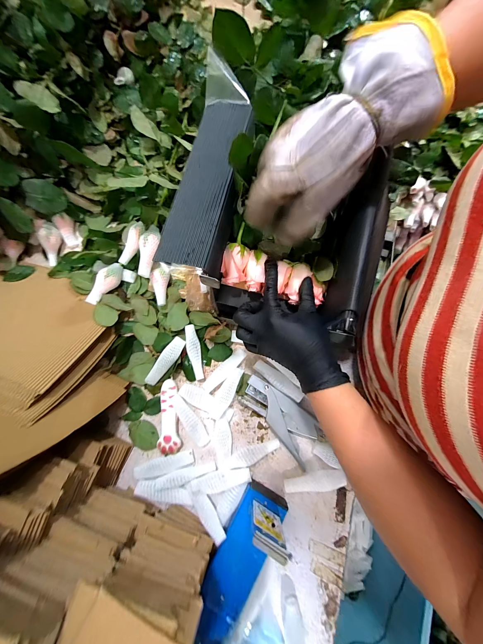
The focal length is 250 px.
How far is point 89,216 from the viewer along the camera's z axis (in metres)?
0.487

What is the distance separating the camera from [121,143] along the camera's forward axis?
1.682 ft

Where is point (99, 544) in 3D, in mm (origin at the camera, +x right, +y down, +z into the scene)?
(-156, 244, 270)

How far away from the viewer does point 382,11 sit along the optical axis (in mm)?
359

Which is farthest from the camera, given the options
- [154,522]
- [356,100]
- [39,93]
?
[39,93]

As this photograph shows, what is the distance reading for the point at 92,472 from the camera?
12.91 inches

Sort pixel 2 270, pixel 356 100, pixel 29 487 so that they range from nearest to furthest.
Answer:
pixel 356 100, pixel 29 487, pixel 2 270

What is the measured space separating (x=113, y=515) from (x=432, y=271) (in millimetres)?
439

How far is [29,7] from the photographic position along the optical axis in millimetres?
392

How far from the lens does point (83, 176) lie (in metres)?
0.491

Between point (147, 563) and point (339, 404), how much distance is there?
26.5 centimetres

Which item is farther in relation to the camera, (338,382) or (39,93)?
(39,93)

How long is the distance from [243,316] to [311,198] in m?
0.147

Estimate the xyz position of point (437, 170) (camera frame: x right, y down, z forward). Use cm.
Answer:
(56.1, -43.3, 70.6)

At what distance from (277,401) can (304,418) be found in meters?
0.048

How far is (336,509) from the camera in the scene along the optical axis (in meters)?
0.364

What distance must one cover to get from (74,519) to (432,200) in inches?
37.82

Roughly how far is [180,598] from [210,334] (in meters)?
0.299

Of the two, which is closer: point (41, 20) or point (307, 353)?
point (307, 353)

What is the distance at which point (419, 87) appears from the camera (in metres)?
0.181

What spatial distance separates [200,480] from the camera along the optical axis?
366 mm

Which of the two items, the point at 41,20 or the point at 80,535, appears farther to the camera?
the point at 41,20

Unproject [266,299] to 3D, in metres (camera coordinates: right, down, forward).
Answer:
(0.030, -0.028, 0.296)
